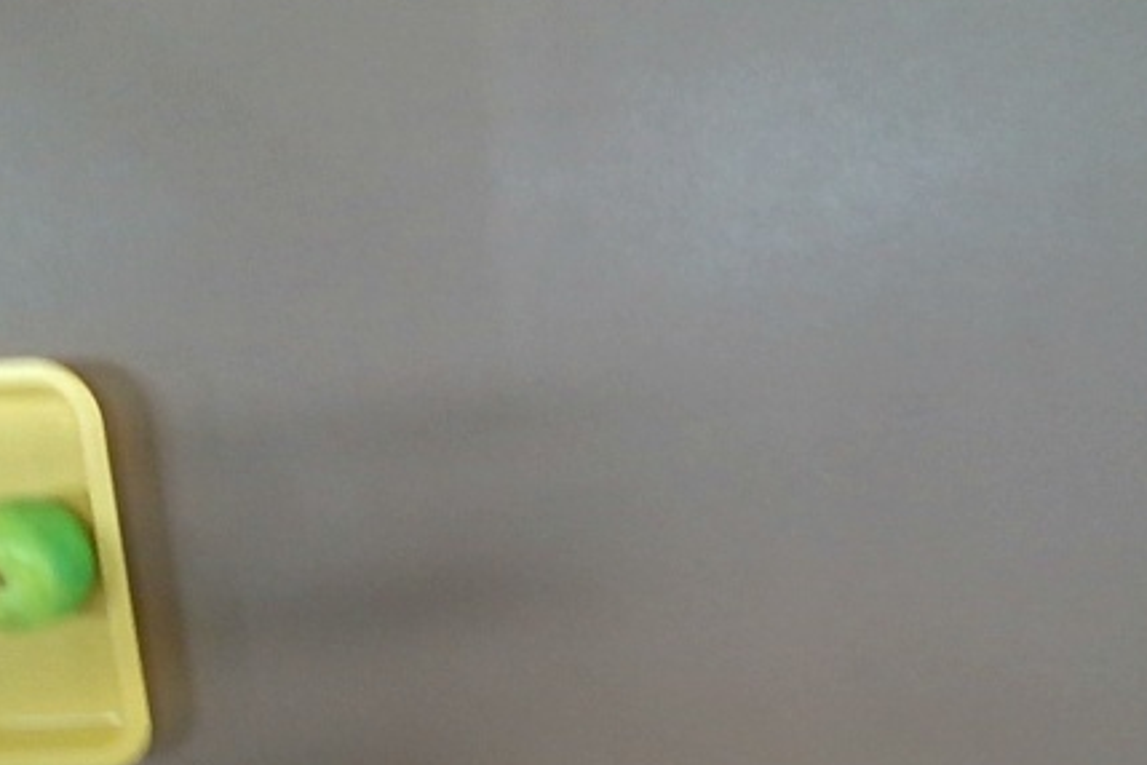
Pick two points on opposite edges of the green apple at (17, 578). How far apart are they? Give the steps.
Real size ≈ 7.5 cm
Edge pixels: (17, 501), (17, 629)
Size in the image = 629 - 501 = 128 px
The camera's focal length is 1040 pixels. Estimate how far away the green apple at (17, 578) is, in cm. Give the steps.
Distance = focal length · real size / size in the image = 1040 · 7.5 / 128 = 60.9 cm
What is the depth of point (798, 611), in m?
0.671
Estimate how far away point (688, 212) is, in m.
0.611
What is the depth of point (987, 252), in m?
0.617
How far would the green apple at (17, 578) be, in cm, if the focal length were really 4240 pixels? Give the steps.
Distance = focal length · real size / size in the image = 4240 · 7.5 / 128 = 248.4 cm
